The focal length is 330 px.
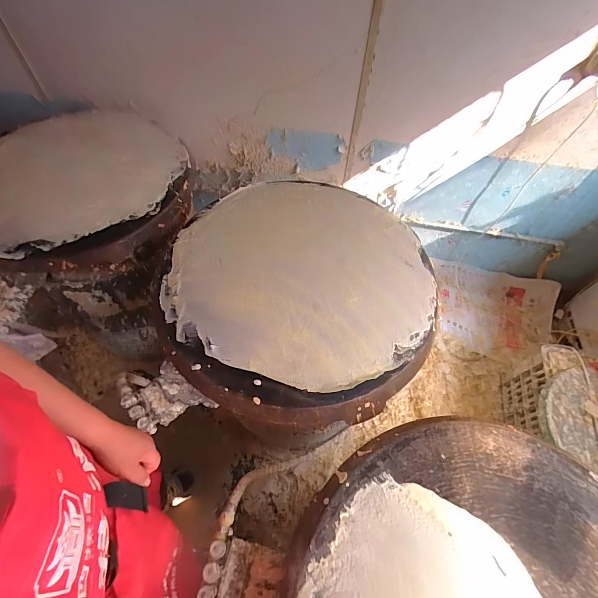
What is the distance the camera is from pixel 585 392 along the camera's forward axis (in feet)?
3.504

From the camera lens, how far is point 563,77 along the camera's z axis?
93.1 centimetres

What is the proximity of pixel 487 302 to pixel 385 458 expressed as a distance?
4.570 feet

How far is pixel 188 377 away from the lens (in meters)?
0.664

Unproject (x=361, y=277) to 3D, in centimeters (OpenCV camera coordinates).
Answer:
(14.7, -5.1, 78.1)

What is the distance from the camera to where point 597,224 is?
1.341m

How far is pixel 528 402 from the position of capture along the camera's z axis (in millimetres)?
1228

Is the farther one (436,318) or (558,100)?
(558,100)

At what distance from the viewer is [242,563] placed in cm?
55.5

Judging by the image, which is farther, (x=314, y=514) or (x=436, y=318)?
(x=436, y=318)

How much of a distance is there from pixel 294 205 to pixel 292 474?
94.9 centimetres

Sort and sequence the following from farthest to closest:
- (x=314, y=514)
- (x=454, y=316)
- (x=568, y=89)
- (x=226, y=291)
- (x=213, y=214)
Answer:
1. (x=454, y=316)
2. (x=568, y=89)
3. (x=213, y=214)
4. (x=226, y=291)
5. (x=314, y=514)

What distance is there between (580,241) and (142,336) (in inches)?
71.94

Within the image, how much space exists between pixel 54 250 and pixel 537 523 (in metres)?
1.097

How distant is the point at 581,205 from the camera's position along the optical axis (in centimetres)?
128.6

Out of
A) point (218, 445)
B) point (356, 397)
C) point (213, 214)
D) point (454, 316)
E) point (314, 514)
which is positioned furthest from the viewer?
point (454, 316)

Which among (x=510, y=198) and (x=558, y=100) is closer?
(x=558, y=100)

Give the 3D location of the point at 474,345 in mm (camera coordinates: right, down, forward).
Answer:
(801, 212, 1526)

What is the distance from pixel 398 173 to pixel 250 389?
42.24 inches

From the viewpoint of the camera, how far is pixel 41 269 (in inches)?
31.50

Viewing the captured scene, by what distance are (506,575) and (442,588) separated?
9.9 centimetres

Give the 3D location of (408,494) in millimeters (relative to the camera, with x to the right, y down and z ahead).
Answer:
(177, 317, 541)

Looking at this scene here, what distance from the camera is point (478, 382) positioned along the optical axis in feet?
4.731
